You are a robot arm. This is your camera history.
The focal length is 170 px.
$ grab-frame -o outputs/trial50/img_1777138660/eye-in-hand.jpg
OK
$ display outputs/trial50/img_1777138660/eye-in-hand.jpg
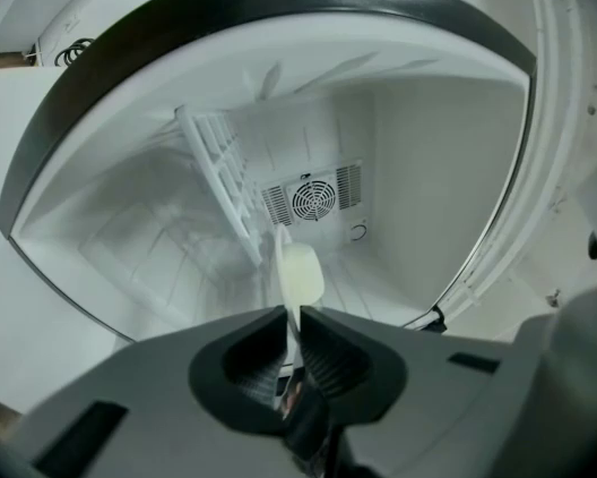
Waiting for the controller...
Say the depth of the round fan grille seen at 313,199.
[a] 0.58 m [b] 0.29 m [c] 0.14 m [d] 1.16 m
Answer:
b
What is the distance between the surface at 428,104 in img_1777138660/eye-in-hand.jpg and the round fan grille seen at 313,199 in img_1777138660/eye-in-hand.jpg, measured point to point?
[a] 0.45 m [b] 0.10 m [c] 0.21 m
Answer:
c
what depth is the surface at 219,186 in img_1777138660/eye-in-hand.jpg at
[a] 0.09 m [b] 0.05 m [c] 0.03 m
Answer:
a
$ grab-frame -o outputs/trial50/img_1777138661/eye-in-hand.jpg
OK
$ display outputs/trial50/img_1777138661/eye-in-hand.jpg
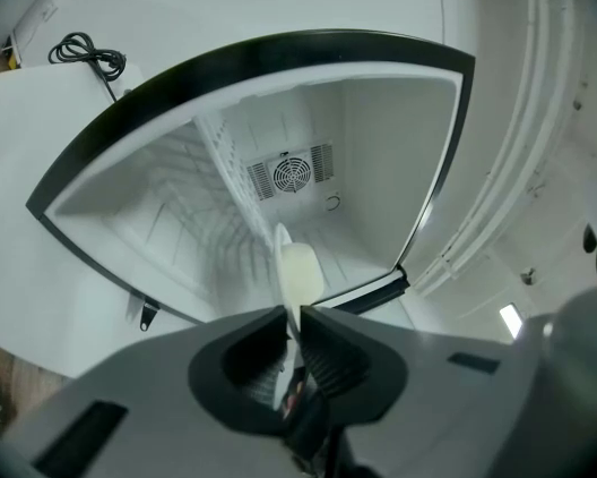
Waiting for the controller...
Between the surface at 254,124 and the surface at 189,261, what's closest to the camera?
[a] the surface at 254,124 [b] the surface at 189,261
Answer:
a
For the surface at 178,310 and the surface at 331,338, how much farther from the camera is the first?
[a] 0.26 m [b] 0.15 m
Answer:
b
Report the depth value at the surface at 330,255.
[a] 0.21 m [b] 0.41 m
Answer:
b
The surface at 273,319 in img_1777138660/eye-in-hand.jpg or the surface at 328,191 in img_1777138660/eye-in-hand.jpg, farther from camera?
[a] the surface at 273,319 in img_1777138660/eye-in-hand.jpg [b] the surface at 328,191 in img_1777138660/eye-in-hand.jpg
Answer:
b
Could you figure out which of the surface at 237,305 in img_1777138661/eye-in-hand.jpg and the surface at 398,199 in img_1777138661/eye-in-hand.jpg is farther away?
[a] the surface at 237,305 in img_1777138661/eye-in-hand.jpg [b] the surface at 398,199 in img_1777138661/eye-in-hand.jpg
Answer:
a
